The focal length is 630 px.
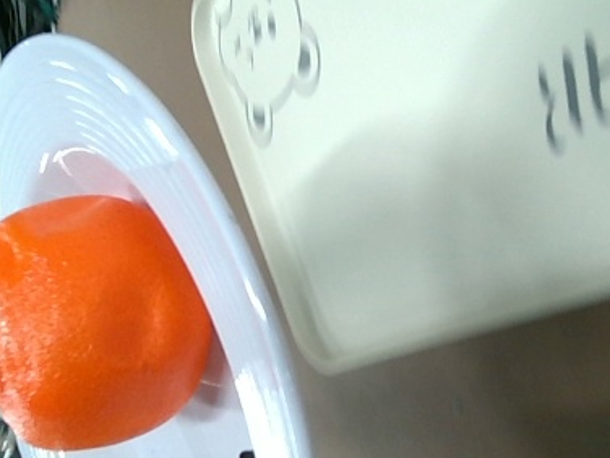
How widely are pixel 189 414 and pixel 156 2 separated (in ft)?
1.392

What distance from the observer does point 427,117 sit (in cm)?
28.9

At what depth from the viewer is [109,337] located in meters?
0.157

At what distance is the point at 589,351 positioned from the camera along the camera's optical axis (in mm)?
240

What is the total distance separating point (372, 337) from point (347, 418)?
0.081 m

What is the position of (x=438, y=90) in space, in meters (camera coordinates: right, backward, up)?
(0.060, -0.280, 0.061)

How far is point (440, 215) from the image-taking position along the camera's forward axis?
0.968 ft

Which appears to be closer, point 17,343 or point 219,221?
point 219,221

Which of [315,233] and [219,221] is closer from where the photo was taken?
[219,221]

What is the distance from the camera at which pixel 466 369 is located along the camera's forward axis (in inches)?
11.95

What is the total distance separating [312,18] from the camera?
348 mm

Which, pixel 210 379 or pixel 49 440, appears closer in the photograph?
pixel 49 440

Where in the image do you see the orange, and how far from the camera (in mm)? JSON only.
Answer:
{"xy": [88, 322], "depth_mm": 156}

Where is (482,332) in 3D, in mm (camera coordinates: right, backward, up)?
(83, -288, -48)

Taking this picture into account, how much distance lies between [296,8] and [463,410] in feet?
0.775

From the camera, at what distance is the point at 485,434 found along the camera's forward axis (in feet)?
0.986

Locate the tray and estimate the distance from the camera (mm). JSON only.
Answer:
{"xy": [536, 91], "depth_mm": 236}

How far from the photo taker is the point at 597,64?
0.698ft
